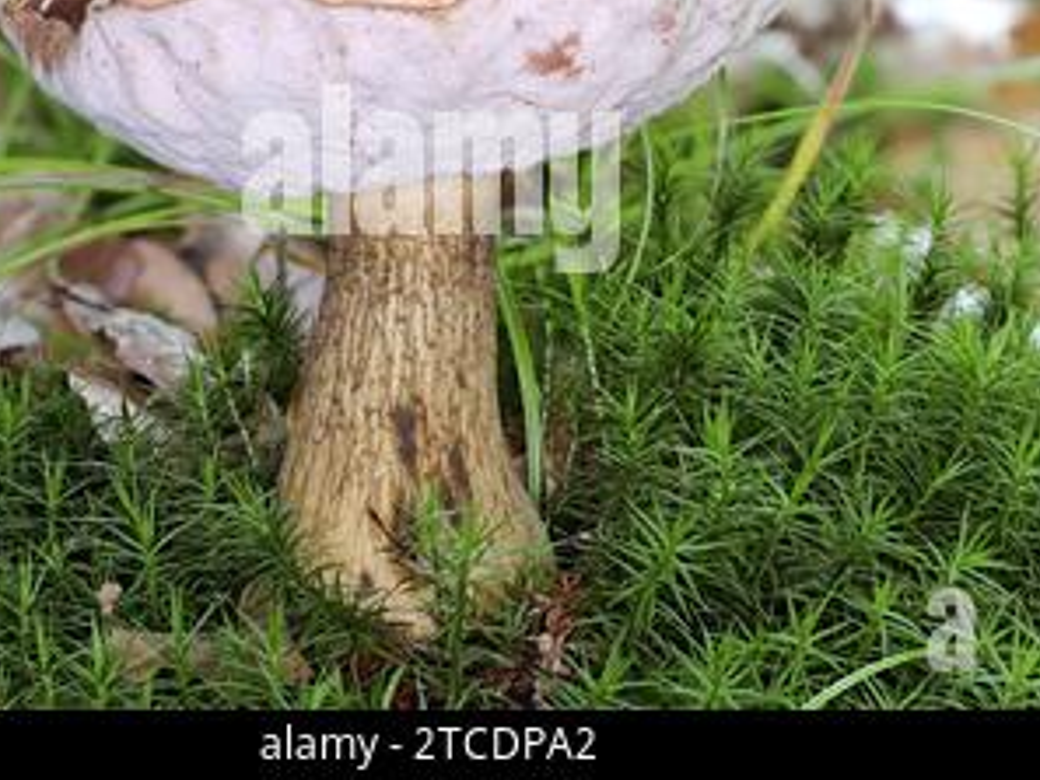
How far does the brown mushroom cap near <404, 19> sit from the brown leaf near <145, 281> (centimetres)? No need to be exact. ~23 centimetres
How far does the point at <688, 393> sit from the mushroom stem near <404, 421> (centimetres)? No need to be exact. ~5 centimetres
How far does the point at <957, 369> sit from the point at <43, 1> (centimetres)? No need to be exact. ~17 centimetres
